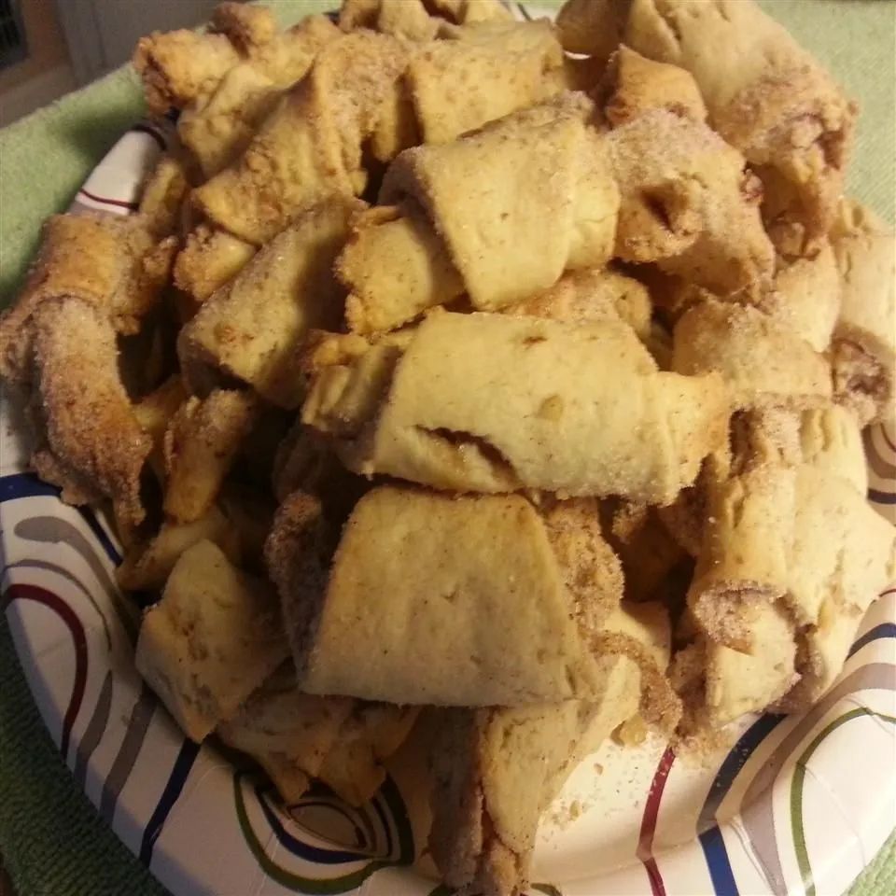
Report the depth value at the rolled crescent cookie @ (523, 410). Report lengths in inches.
8.4 in.
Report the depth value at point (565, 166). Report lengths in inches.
9.2 in.
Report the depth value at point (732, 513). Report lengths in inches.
9.2 in.
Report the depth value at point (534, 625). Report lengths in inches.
8.4 in.
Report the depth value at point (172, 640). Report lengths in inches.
9.0 in.
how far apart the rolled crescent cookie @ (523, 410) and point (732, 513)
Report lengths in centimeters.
4.4 cm.
